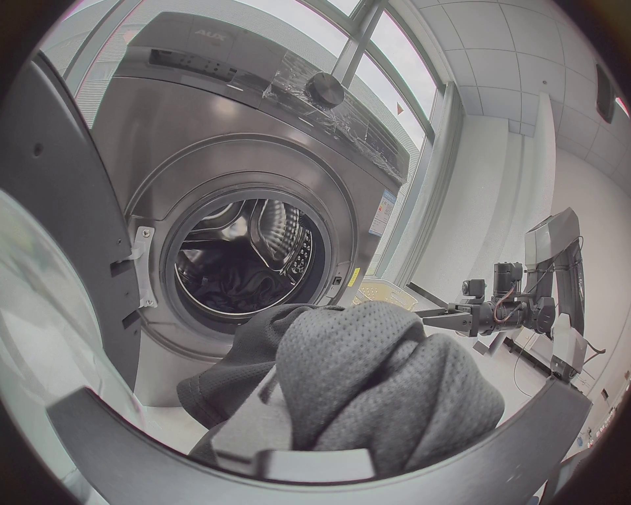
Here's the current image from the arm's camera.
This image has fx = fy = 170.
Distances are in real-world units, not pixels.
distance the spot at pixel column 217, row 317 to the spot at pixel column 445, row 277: 261.7 centimetres
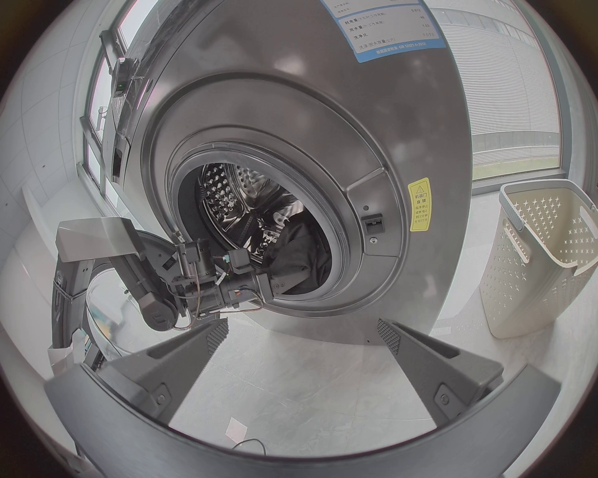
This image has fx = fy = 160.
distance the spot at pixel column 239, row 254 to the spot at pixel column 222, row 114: 19.7 centimetres
